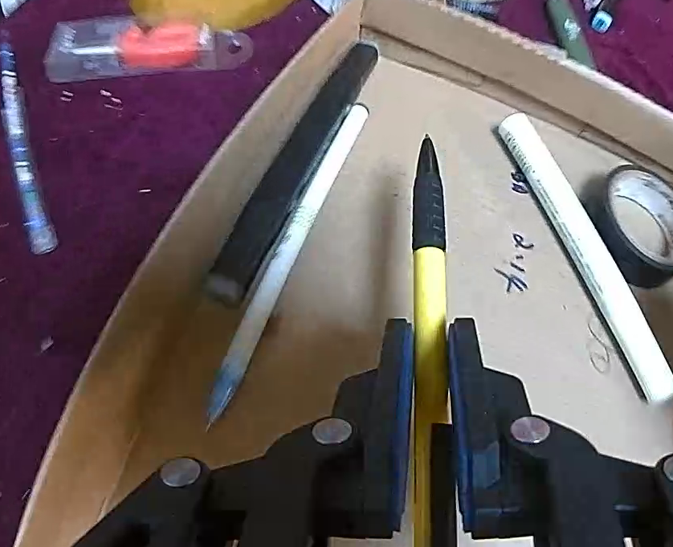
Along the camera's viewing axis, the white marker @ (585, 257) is 0.18 meters out.
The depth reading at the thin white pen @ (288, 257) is 0.18 meters.
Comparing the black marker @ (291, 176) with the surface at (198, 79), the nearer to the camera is the black marker @ (291, 176).
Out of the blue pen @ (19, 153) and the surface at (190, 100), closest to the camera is the blue pen @ (19, 153).
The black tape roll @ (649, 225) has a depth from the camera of 0.20 meters.
